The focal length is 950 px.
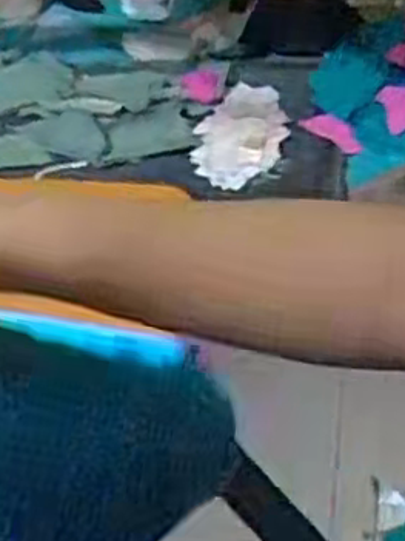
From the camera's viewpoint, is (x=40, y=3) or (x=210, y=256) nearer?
(x=210, y=256)

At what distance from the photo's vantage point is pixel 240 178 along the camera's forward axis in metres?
1.001

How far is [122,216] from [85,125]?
2.265 feet

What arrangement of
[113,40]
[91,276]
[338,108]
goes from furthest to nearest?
1. [113,40]
2. [338,108]
3. [91,276]

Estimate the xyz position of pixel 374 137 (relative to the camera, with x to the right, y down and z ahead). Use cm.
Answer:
(18.9, -14.5, 102.4)

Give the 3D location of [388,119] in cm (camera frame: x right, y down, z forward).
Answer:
(20.6, -16.6, 102.9)

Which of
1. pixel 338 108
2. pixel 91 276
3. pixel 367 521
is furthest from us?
pixel 367 521

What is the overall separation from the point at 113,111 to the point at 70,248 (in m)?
0.689

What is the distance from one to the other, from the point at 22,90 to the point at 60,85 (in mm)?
46

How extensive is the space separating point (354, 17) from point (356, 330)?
0.725 metres

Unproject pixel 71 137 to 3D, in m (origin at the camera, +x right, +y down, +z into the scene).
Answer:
(-0.147, -0.148, 1.064)

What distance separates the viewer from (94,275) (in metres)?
0.390

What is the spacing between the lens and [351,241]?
0.421m

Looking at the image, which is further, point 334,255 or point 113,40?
point 113,40

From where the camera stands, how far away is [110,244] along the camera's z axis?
1.273ft

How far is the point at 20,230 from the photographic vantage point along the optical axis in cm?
37.1

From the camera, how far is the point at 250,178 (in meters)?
0.998

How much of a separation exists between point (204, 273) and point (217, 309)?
16 mm

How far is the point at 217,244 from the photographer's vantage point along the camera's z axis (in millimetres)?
407

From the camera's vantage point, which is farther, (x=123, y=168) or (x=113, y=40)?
(x=113, y=40)

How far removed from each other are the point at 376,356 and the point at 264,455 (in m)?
1.019

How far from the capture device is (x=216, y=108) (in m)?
1.061

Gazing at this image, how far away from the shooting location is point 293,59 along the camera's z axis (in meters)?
1.090
